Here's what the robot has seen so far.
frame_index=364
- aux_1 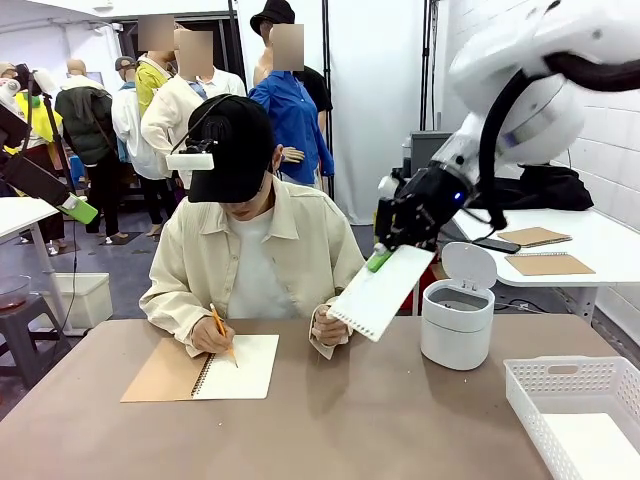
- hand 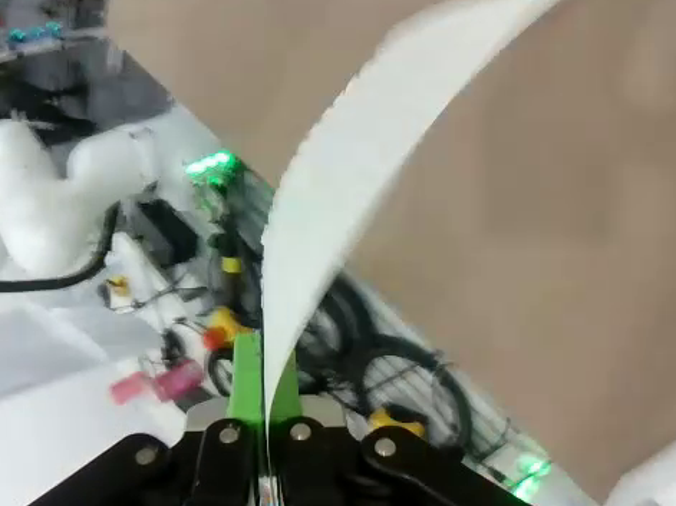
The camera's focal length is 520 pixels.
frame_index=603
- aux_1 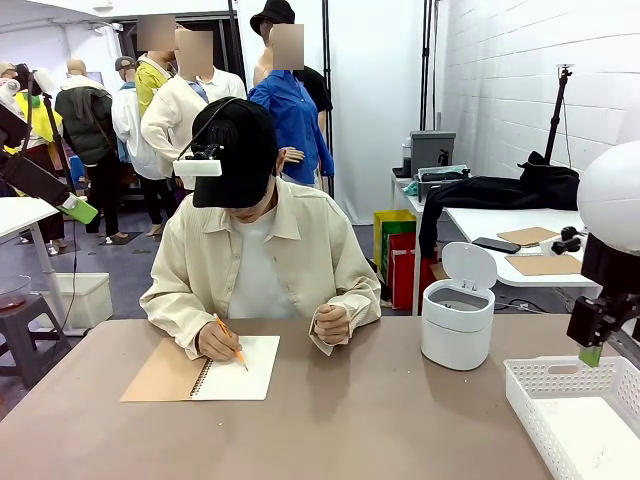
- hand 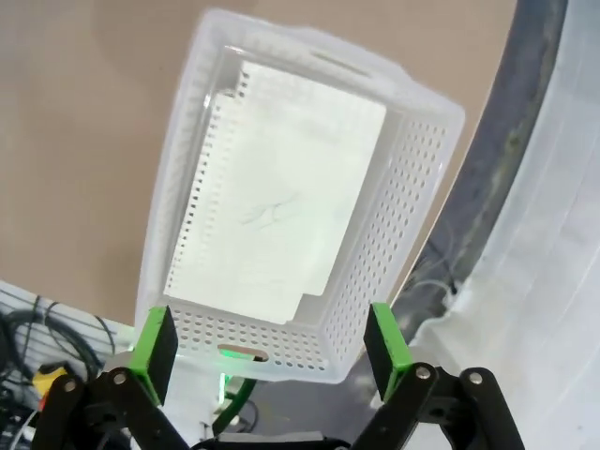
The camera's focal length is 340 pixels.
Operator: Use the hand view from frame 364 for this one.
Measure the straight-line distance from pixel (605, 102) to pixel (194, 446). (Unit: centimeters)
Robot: They're about 34.5 centimeters apart.
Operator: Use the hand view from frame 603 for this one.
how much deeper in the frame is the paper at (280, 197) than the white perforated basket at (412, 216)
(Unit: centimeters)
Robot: The paper at (280, 197) is 4.3 centimeters farther back.
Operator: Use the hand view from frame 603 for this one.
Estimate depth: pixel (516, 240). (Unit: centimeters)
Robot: Estimated at 130.2 centimeters.
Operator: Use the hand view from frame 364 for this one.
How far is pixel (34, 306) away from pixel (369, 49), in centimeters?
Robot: 98.4 centimeters or so.
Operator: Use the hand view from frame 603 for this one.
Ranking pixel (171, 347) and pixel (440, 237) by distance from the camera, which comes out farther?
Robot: Pixel (440, 237) lies farther out.
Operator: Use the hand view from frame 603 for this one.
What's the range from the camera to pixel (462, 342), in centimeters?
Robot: Pixel (462, 342) sits about 132.5 centimeters away.
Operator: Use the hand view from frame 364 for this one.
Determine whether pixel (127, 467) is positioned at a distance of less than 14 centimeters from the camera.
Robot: Yes
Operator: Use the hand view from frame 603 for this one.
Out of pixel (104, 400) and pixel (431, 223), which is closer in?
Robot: Pixel (104, 400), it seems.
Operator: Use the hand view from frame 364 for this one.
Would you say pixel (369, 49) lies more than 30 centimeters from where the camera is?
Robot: Yes
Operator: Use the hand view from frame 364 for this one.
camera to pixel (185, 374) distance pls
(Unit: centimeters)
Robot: Approximately 108.2 centimeters.
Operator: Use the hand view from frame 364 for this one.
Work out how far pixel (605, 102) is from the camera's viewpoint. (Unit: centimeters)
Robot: 32.4 centimeters or so.
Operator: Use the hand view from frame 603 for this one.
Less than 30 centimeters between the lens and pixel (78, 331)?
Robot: No
